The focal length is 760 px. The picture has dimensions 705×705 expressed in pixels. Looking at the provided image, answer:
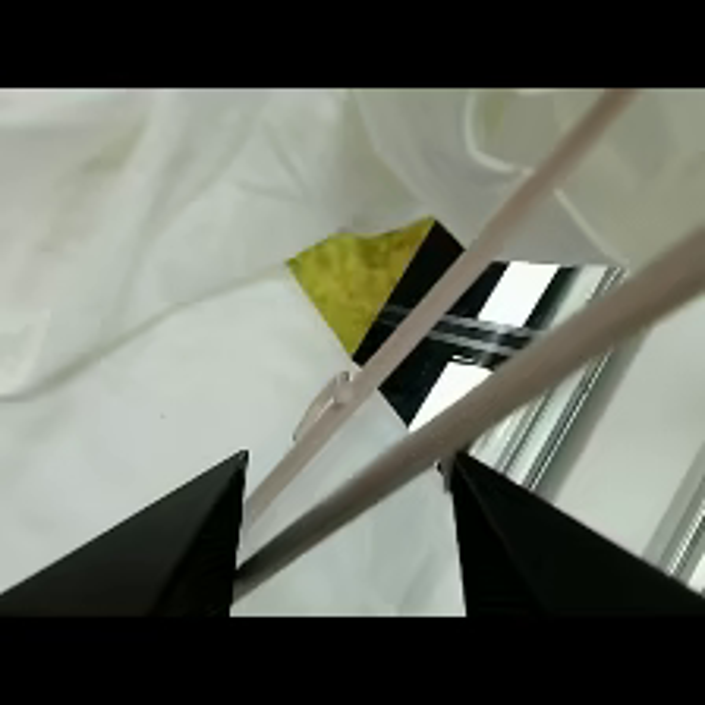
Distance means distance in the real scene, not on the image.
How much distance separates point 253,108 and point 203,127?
17mm

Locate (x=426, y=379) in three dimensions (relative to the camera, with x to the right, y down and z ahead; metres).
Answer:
(0.040, 0.006, 0.312)

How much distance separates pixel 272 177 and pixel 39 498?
0.428 feet

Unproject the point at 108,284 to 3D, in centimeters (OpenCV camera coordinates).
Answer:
(-7.1, -2.6, 24.3)

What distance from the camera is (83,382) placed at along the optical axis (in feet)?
0.819

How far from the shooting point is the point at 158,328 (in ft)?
0.844

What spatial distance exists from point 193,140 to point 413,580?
0.190 m

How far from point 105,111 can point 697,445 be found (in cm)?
30.5

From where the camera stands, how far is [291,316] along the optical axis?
277 millimetres

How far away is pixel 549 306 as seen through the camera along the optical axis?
332mm

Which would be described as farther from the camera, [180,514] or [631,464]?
[631,464]

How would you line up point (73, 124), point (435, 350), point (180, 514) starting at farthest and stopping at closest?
1. point (435, 350)
2. point (73, 124)
3. point (180, 514)

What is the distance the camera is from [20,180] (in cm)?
22.4

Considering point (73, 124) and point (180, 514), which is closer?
point (180, 514)

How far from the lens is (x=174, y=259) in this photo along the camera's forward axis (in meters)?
0.250

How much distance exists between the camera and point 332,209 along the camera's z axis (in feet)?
0.850

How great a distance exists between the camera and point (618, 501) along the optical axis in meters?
0.351

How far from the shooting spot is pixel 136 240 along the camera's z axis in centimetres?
24.2

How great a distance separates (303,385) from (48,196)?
0.109 metres

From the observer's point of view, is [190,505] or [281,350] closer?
[190,505]

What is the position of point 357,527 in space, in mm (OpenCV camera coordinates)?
(11, 64, 295)

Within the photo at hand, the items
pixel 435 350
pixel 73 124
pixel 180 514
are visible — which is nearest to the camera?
pixel 180 514

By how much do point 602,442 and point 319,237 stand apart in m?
0.171
